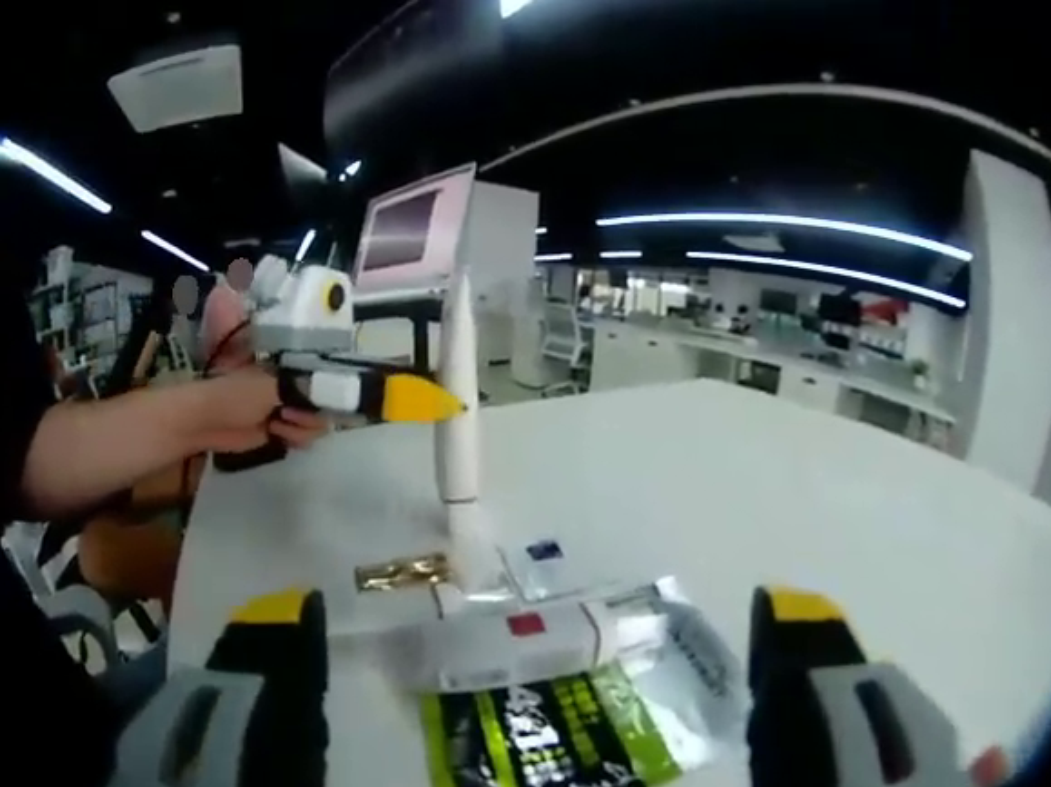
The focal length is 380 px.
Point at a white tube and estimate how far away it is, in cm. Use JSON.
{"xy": [458, 439], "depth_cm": 23.2}
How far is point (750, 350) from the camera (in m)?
2.150
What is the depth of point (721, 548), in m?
0.257
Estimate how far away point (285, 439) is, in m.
0.251
